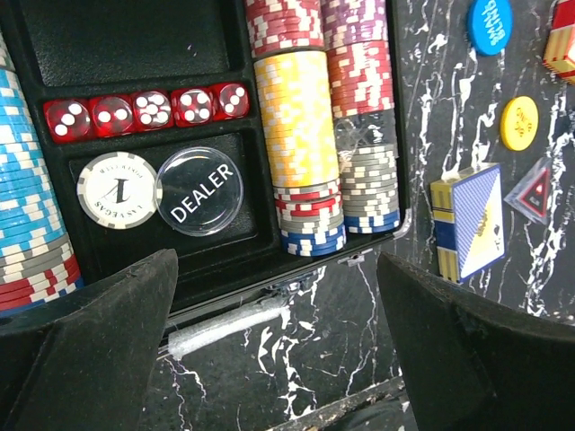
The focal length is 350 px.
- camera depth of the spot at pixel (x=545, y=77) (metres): 0.346
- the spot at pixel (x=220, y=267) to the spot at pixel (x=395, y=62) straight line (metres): 0.162
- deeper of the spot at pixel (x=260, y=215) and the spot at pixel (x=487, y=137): spot at pixel (x=487, y=137)
